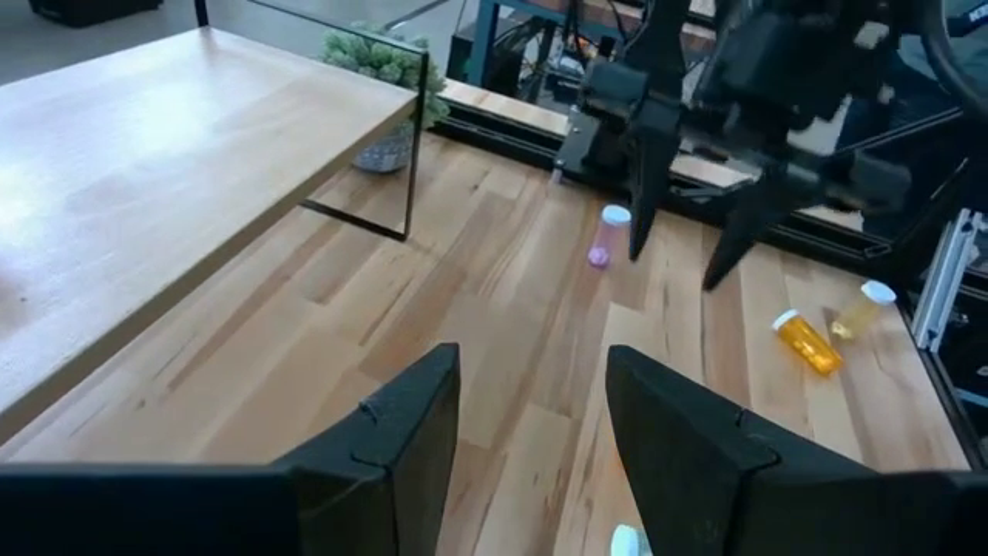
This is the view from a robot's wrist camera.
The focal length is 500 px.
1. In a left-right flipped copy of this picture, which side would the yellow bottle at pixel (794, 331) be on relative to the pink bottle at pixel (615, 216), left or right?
left
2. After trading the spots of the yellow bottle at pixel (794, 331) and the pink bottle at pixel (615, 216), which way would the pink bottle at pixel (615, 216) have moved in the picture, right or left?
right
